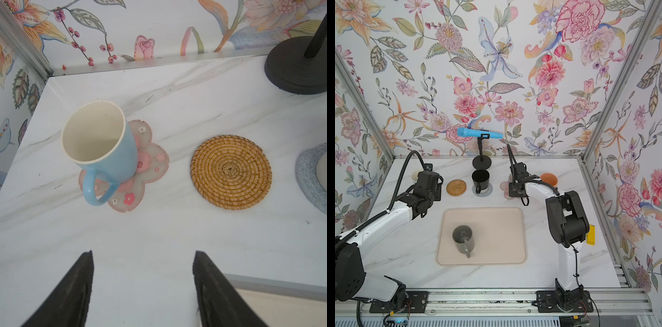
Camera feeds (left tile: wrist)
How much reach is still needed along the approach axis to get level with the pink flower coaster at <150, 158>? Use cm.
In the pointing direction, the distance still to close between the jaws and the pink flower coaster at <150, 158> is 21.1 centimetres.
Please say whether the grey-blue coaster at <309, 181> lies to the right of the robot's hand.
Yep
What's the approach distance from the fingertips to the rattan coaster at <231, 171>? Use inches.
The forward distance from the fingertips along the tool axis to the rattan coaster at <231, 171> is 6.5 inches.
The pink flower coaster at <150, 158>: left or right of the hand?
From the hand's current position, the pink flower coaster at <150, 158> is to the right.
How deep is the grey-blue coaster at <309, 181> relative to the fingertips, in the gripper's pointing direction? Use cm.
Projected onto the approach axis, the distance from the fingertips to the grey-blue coaster at <309, 181> comes to 13.5 centimetres.
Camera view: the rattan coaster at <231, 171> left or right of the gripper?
Relative to the gripper, the rattan coaster at <231, 171> is on the right.
